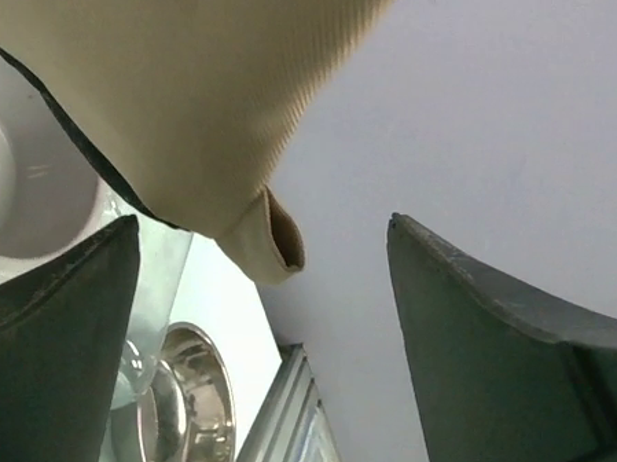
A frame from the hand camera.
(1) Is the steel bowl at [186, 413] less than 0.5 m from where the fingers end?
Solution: yes
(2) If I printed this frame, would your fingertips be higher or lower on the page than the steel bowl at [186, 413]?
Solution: higher
